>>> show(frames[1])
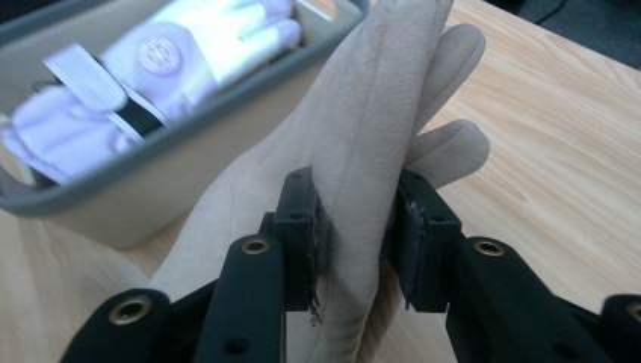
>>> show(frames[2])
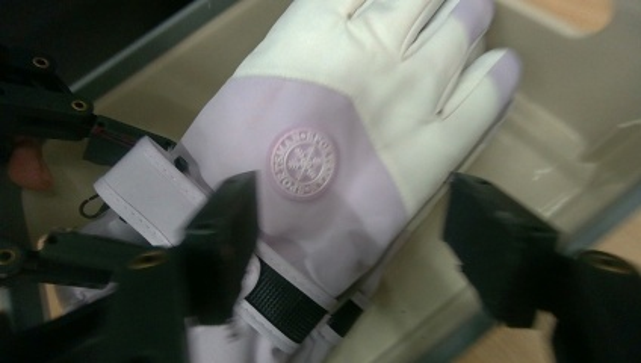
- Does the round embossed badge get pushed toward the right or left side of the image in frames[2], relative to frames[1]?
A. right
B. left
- A
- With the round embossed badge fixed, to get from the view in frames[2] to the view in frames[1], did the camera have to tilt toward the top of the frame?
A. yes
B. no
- B
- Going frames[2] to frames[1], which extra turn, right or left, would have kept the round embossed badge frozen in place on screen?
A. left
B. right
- A
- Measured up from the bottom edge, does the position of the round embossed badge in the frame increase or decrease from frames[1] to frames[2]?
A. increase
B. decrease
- B
